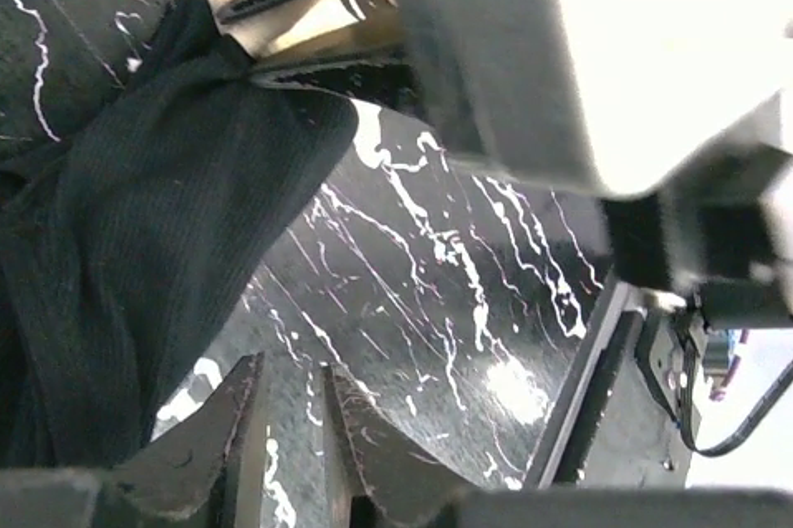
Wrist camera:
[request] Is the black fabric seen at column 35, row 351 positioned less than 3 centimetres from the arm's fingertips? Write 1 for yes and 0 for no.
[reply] 0
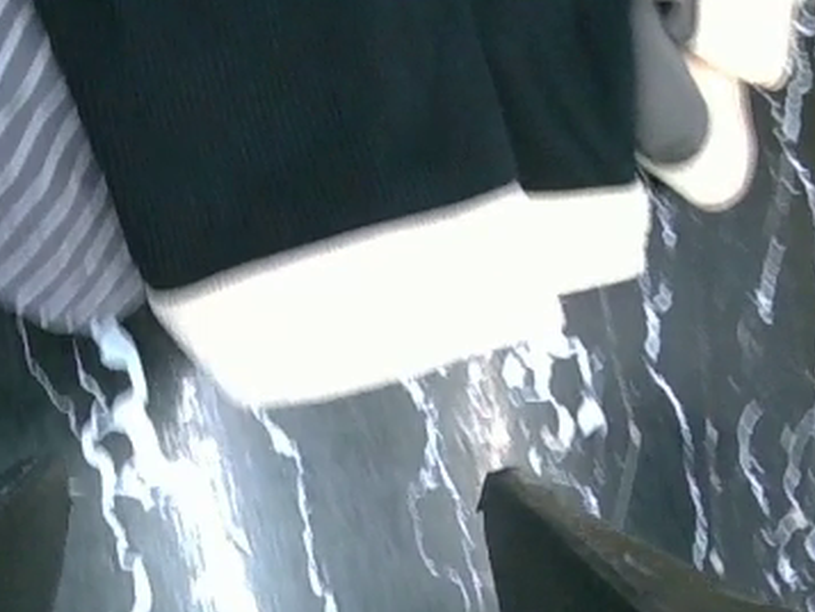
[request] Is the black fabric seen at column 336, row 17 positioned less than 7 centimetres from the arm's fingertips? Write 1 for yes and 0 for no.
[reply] 0
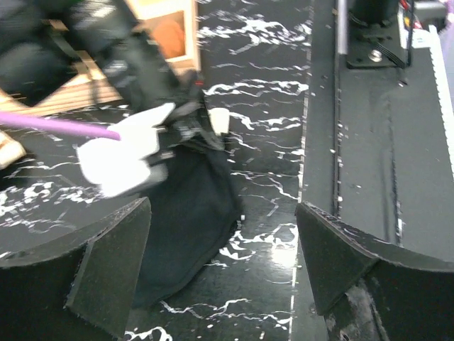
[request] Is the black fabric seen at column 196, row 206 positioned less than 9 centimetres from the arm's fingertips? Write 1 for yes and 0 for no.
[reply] 0
